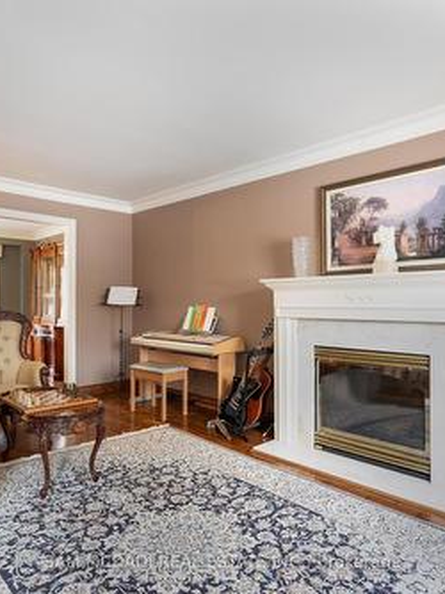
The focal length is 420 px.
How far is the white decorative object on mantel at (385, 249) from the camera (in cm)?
297.7
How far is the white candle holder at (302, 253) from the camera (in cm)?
352.7
